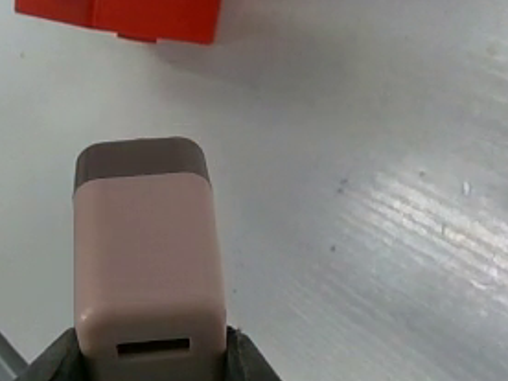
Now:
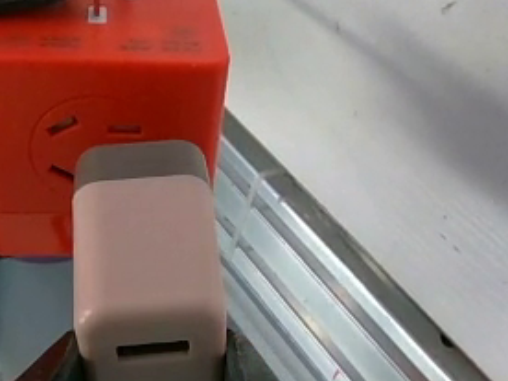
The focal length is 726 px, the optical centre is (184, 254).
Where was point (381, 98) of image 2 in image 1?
hidden
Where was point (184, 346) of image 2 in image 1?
on the gripper
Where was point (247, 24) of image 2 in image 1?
[17, 271]
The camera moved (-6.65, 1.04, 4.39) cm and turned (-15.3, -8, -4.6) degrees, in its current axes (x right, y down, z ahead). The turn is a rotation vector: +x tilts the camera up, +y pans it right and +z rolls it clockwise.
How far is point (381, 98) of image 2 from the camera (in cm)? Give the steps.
Same point in image 1: hidden, so can't triangulate
Depth by eye ≈ 30.5 cm
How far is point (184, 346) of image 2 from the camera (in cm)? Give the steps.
Same point in image 1: it moves with the camera, so can't triangulate
Depth by eye ≈ 12.4 cm
